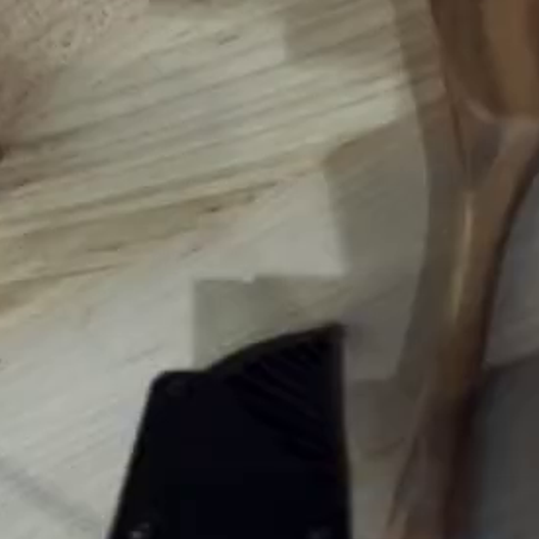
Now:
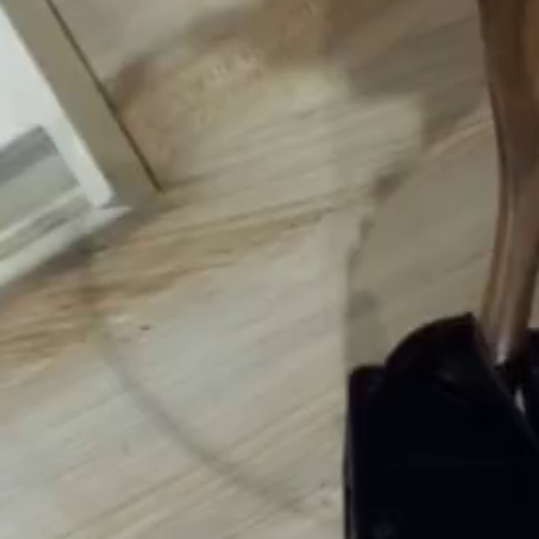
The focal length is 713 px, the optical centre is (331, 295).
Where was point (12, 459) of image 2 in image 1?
out of view
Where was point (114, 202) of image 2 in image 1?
out of view
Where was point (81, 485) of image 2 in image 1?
out of view
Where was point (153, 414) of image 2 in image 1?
[12, 486]
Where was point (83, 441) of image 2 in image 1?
out of view
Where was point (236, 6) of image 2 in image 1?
out of view
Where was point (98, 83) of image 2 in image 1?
out of view
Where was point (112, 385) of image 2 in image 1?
out of view
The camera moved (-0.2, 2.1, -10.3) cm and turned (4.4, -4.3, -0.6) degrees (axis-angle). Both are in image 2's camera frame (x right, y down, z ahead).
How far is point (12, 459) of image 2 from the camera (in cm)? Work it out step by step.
Same point in image 1: out of view, so can't triangulate
Depth: about 33.1 cm
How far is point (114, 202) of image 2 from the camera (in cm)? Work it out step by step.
Same point in image 1: out of view, so can't triangulate
Depth: about 26.8 cm
